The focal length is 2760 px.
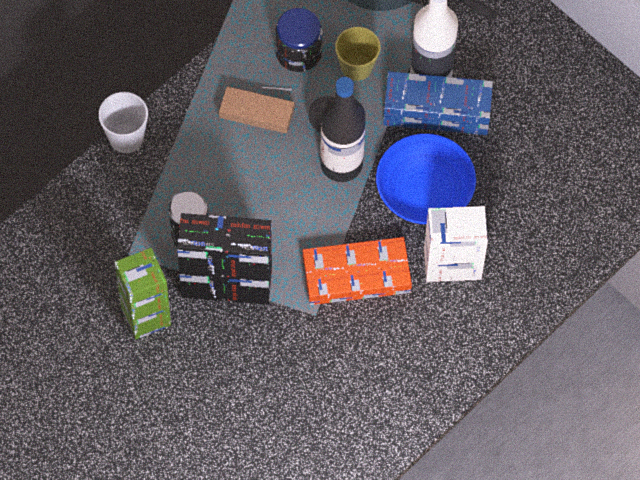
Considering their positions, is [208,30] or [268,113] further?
[208,30]

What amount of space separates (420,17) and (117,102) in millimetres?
556

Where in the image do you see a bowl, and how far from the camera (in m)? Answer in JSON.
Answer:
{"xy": [425, 176], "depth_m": 4.879}

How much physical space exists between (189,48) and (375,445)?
1.40 metres

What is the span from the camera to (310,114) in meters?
4.88

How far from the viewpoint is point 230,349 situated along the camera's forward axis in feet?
15.57

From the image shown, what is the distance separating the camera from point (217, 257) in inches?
181.44

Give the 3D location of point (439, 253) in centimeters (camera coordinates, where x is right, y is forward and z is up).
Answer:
(20.3, 469.1, -2.3)

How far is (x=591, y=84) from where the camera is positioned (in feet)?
16.28

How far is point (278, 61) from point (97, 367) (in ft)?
2.18

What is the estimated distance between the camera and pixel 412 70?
4931mm

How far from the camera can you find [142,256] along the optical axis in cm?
460.0

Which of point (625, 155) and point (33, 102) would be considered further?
point (33, 102)

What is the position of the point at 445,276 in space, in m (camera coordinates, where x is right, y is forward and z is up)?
(0.218, 4.783, -0.063)

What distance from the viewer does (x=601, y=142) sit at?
16.125 feet

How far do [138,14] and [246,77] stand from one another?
0.59 metres

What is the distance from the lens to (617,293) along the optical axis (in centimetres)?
573.0
